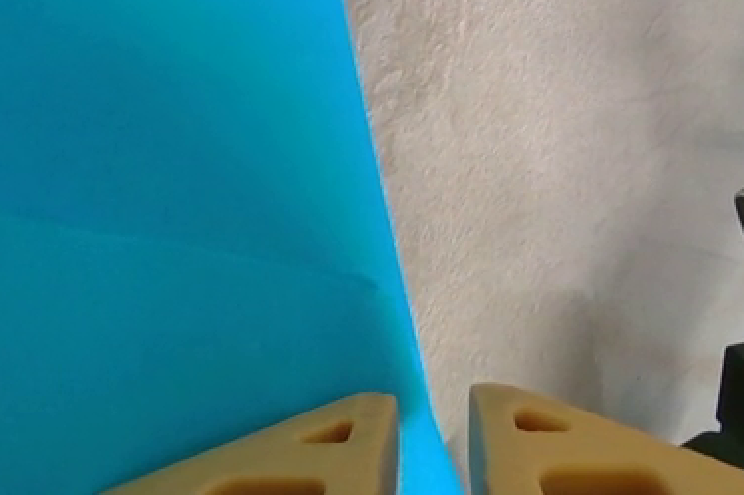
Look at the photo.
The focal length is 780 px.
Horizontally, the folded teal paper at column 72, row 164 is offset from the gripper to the left.
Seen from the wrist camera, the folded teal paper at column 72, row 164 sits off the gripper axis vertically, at 4.2 centimeters up.
